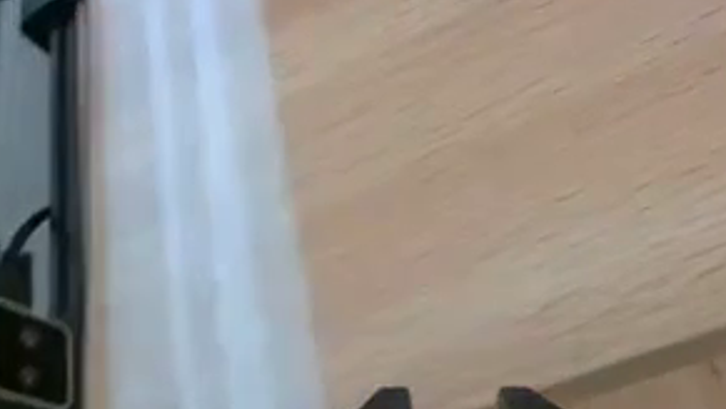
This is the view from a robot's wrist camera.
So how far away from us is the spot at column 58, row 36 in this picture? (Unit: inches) 19.4 in.
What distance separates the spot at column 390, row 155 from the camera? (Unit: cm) 14.7 cm.
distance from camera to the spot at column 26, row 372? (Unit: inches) 13.0 in.
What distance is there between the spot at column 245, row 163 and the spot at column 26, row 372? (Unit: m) 0.218 m.
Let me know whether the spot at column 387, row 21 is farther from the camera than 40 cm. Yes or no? No.
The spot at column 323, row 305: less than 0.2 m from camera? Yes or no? Yes.
